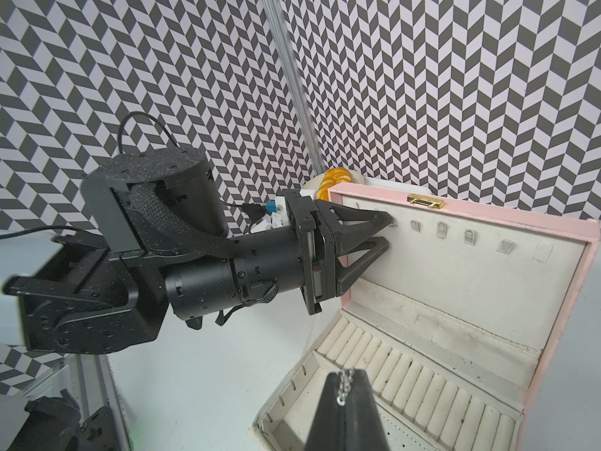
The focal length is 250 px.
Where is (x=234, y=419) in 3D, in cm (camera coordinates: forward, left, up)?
(37.3, 9.5, -26.5)

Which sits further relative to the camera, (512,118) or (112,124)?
(112,124)

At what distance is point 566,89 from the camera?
1.101 feet

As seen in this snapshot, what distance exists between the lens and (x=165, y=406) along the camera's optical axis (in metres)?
0.428

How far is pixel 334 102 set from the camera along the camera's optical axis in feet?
2.262

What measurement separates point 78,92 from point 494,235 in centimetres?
69.3

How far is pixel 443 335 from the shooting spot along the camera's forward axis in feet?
0.888

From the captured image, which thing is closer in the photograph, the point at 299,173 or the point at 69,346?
the point at 69,346

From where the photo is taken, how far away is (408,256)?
10.27 inches

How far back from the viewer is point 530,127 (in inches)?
15.30

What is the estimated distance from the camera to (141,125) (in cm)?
58.7

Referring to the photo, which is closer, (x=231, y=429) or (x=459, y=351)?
(x=459, y=351)

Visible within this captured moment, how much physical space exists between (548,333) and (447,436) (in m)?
0.132

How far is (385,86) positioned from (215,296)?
549mm

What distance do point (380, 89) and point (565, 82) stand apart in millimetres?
318

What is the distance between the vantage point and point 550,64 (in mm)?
336

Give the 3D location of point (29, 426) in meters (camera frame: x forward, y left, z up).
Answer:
(0.312, 0.305, -0.212)

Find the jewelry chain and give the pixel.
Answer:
[342,386]
